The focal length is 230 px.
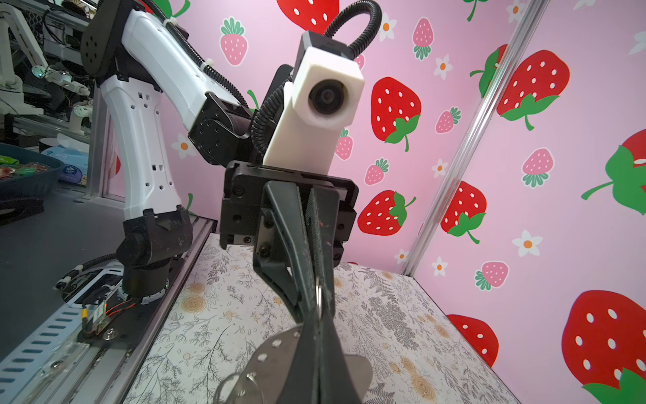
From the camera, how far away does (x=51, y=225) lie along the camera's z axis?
0.459m

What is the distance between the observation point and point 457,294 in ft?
2.302

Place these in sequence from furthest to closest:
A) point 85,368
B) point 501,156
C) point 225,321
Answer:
point 501,156 → point 225,321 → point 85,368

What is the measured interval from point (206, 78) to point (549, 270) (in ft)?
2.522

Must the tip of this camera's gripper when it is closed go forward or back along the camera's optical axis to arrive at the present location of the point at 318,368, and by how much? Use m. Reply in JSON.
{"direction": "back", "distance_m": 0.028}

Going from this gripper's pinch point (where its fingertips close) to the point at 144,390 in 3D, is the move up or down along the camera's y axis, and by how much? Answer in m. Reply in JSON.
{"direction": "down", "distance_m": 0.174}

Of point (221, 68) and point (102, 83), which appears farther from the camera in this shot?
point (221, 68)

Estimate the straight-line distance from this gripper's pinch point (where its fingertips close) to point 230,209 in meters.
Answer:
0.100

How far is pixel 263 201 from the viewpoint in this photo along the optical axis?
149 millimetres

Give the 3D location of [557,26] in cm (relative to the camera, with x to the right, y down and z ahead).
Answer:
(66.0, -44.0, 62.5)

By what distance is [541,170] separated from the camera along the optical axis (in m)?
0.582

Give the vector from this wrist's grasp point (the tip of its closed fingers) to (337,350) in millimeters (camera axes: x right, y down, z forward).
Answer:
(7, -5, -23)

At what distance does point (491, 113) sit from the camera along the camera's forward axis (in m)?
0.743

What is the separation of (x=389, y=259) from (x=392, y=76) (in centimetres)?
60.3

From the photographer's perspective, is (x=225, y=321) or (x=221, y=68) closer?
(x=225, y=321)

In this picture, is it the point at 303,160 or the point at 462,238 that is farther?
the point at 462,238

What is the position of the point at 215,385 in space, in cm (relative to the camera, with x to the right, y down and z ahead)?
(-14.3, 24.3, 31.0)

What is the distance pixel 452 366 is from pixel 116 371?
608 millimetres

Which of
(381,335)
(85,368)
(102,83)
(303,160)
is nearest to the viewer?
(303,160)

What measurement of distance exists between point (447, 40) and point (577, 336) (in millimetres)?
749

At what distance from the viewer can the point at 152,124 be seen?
0.350 m

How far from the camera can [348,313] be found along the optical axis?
53.8cm

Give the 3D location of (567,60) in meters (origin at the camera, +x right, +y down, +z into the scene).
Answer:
(0.642, -0.329, 0.584)

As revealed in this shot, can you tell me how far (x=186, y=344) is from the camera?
346 millimetres

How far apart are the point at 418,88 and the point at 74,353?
35.53 inches

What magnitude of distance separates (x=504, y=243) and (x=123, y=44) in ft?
2.919

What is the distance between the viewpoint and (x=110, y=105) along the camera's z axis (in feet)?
1.077
